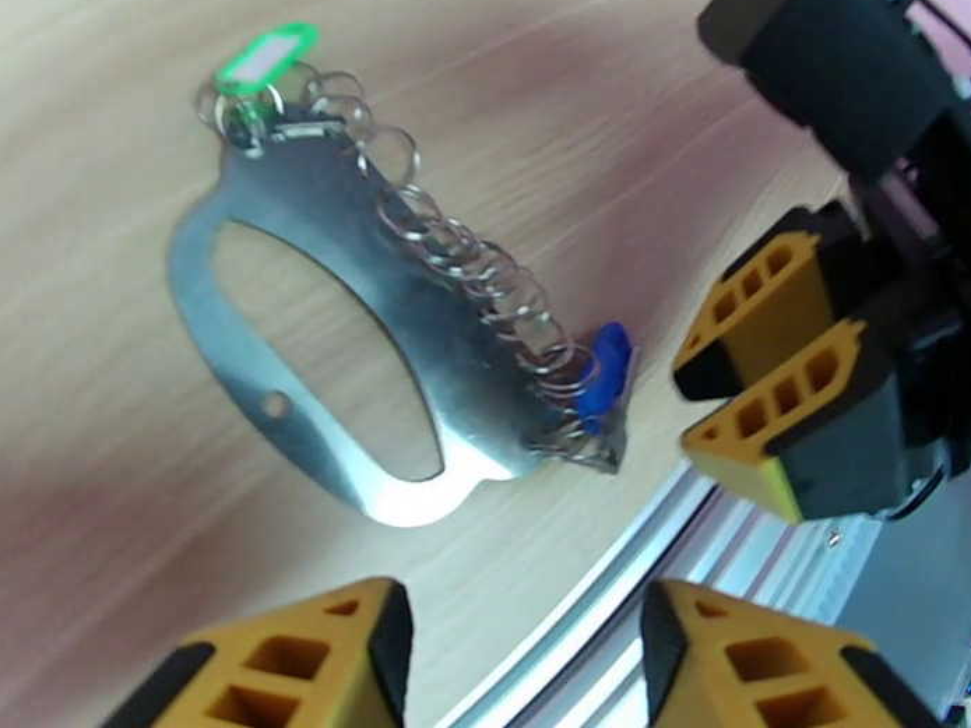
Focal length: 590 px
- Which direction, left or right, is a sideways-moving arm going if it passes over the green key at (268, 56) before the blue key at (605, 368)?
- right
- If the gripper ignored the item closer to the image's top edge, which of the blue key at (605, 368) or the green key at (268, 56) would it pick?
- the blue key
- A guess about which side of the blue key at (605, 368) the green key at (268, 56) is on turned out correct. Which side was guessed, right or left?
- left
